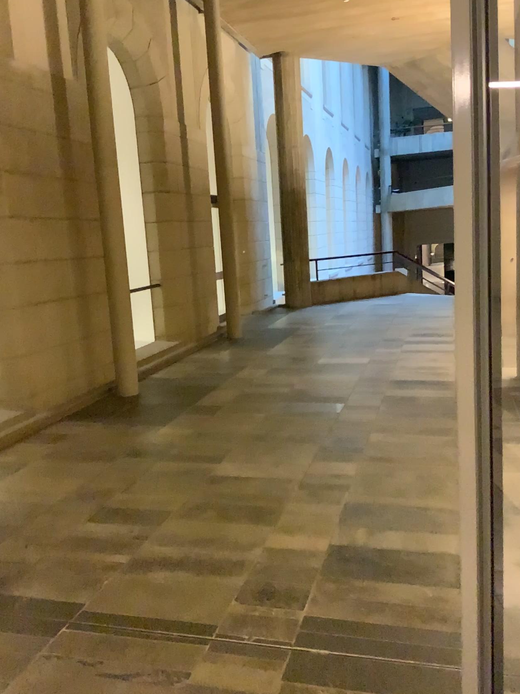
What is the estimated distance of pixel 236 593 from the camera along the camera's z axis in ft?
9.19

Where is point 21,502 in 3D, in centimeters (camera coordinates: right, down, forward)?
(-140, 91, 391)

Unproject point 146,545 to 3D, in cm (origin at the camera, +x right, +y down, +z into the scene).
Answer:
(-56, 98, 328)

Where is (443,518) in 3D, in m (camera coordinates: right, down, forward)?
(0.91, 0.85, 3.36)

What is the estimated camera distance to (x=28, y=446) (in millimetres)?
4892

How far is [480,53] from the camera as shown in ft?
4.18

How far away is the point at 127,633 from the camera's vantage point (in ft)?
8.41

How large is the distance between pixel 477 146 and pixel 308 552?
7.44 feet

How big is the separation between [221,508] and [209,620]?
42.2 inches

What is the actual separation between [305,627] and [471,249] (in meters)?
1.72

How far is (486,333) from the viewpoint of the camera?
1.49 meters

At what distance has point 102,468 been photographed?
4.41m

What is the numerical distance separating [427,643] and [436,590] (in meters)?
0.36

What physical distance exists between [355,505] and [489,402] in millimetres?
2198

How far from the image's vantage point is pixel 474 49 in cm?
127

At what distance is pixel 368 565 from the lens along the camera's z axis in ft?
9.74

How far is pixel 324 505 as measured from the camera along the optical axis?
143 inches
